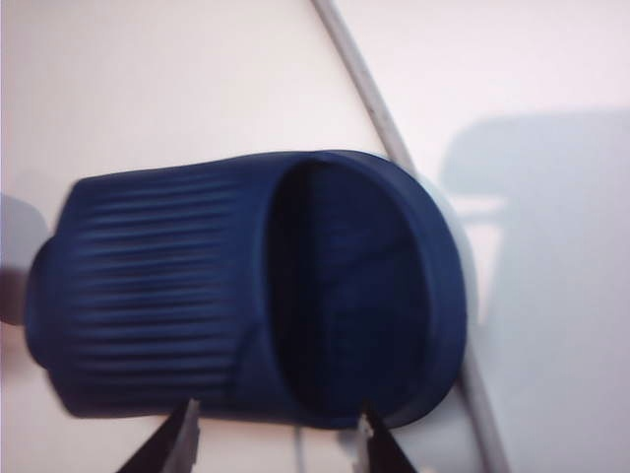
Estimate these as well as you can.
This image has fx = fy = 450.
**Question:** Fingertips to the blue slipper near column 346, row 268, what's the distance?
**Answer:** About 81 millimeters.

